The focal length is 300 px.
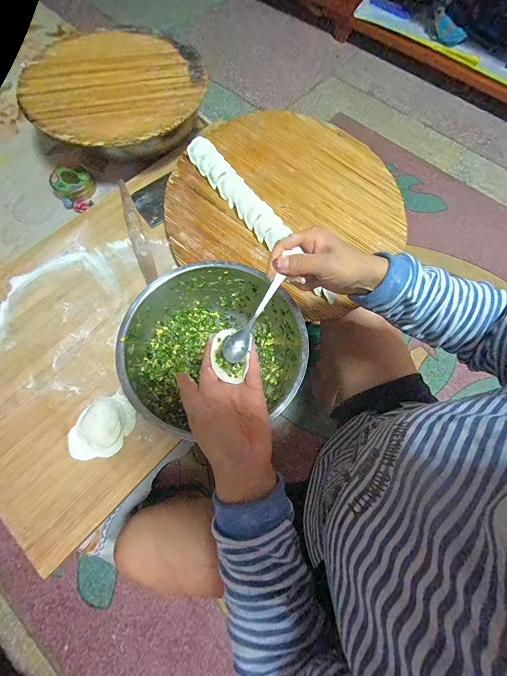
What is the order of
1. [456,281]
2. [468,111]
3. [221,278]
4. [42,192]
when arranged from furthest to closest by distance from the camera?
[468,111]
[42,192]
[221,278]
[456,281]

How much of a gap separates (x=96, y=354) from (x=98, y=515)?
9.15 inches

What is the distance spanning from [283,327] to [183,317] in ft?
0.530

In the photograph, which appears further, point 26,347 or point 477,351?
point 26,347

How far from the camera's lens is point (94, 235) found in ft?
1.856

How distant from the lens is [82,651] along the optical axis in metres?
0.731

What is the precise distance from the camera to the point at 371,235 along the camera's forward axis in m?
0.564

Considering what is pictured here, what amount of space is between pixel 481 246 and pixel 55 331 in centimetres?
149.2

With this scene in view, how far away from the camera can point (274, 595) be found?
0.261 metres

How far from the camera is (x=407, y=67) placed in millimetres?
1504

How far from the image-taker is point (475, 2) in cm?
138.7

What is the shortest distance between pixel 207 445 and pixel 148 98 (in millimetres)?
639

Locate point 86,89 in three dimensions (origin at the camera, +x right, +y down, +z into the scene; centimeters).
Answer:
(-32.0, -47.5, 56.9)

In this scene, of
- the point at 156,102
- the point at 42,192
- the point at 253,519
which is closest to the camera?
the point at 253,519

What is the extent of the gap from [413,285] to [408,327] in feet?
0.235

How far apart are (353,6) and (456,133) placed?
0.838 meters

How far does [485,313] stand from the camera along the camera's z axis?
356mm

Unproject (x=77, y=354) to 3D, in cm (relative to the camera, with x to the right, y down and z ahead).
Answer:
(-28.5, 2.6, 48.2)

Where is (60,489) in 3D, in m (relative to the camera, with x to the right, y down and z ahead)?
(-0.265, 0.208, 0.408)

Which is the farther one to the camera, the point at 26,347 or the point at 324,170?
the point at 324,170

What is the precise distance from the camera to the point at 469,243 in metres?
1.221

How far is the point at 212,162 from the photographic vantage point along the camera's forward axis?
1.870 feet
